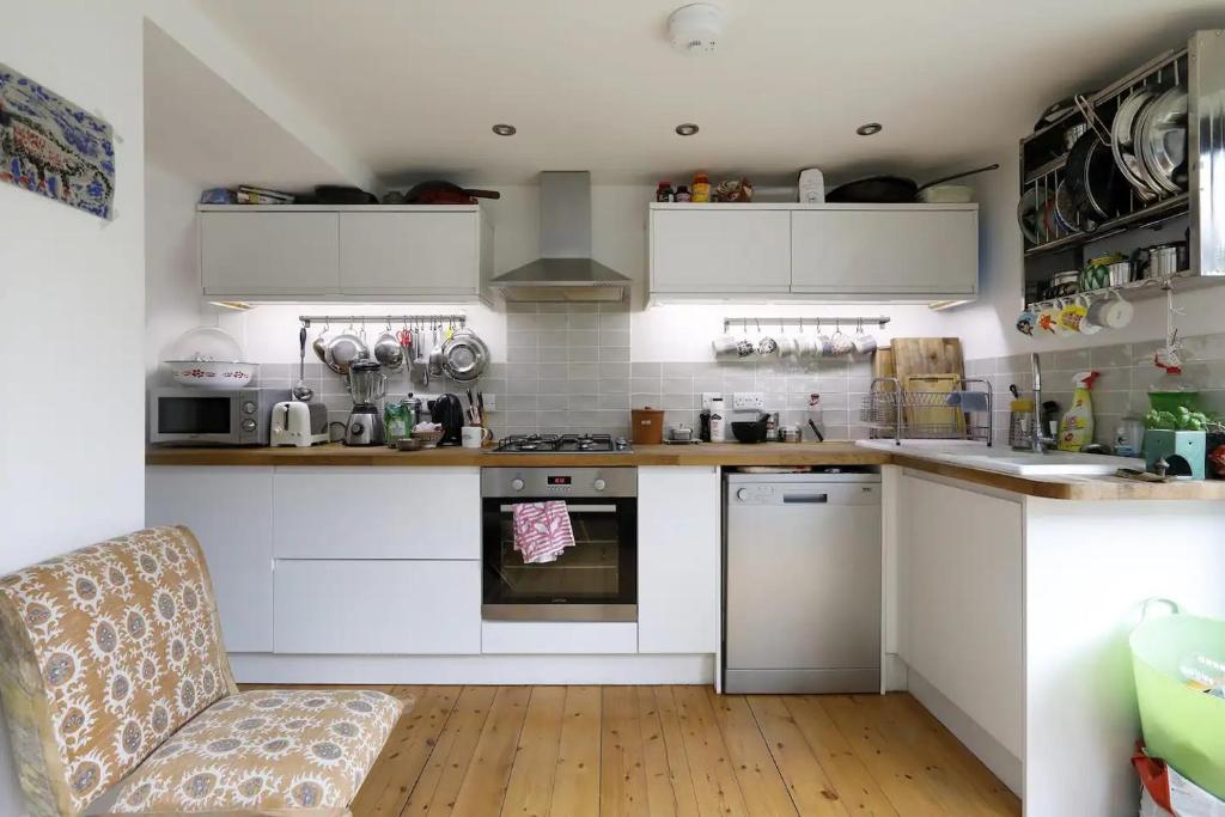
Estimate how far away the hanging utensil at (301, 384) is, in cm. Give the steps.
Endpoints: (303, 319), (303, 401)
Actual span ≈ 40.4 cm
Apparent span = 401 − 319 = 82 px
Focal length ≈ 610 px
Depth = focal length × actual span ÷ apparent span = 610 × 40.4 ÷ 82 = 300.5 cm
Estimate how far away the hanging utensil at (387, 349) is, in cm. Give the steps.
Endpoints: (380, 334), (399, 368)
Actual span ≈ 19.2 cm
Apparent span = √((399 − 380)² + (368 − 334)²) = 39 px
Depth = focal length × actual span ÷ apparent span = 610 × 19.2 ÷ 39 = 300.3 cm
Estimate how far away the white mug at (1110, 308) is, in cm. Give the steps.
Endpoints: (1088, 310), (1134, 310)
Actual span ≈ 14.7 cm
Apparent span = 1134 − 1088 = 46 px
Depth = focal length × actual span ÷ apparent span = 610 × 14.7 ÷ 46 = 194.9 cm
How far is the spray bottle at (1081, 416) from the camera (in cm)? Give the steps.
Endpoints: (1082, 371), (1074, 451)
Actual span ≈ 28.8 cm
Apparent span = √((1082 − 1074)² + (451 − 371)²) = 80 px
Depth = focal length × actual span ÷ apparent span = 610 × 28.8 ÷ 80 = 219.6 cm
